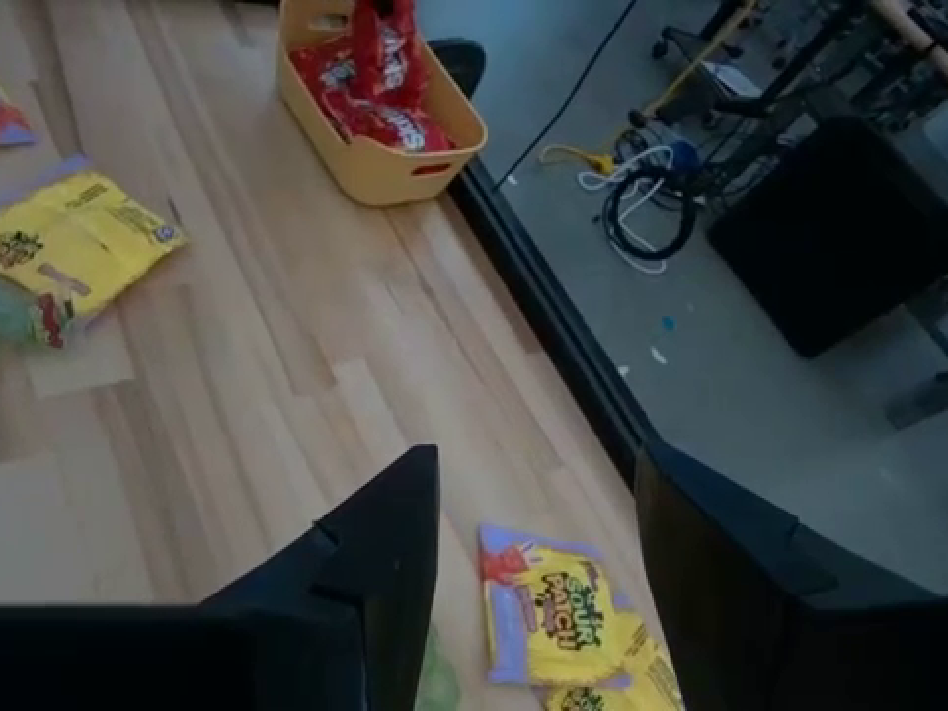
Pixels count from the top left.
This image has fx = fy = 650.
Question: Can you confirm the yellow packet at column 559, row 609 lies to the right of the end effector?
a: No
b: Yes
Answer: b

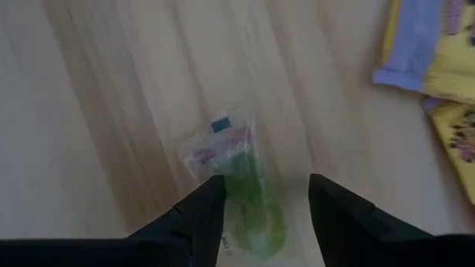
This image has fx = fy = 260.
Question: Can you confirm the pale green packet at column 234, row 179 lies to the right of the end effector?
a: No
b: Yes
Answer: a

